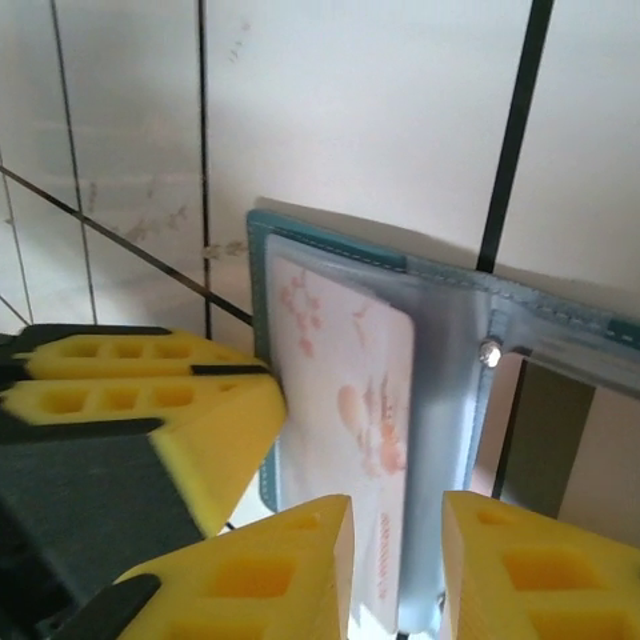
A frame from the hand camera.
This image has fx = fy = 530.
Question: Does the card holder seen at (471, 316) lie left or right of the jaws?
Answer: right

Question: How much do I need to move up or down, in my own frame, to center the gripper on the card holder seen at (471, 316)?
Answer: 28 mm up

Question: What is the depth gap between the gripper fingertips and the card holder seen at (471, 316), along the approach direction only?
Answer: 26 mm

